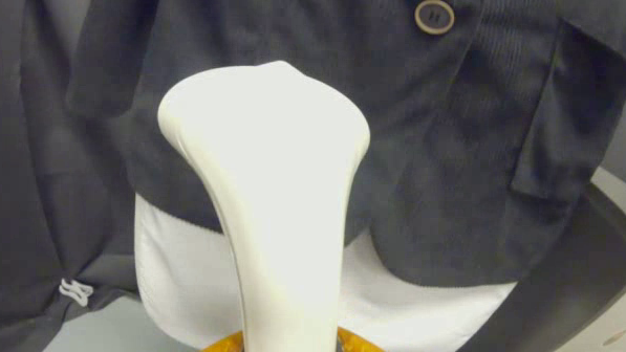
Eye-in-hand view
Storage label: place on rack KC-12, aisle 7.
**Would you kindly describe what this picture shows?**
A smooth white device with amber-coloured parts at its base is in front of a dark ribbed jacket, with white fabric showing below the jacket's hem.

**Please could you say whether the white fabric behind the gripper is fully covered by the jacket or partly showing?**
It is partly showing beneath the jacket.

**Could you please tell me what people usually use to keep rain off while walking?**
An umbrella or a raincoat.

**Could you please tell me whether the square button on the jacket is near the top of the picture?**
There is a button near the top, but it is round rather than square.

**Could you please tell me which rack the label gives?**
The label gives rack KC-12.

**The white garment @ (x=413, y=319) is how far from the dark buttoned jacket @ (x=371, y=57) (mm)? Digits only.**
231

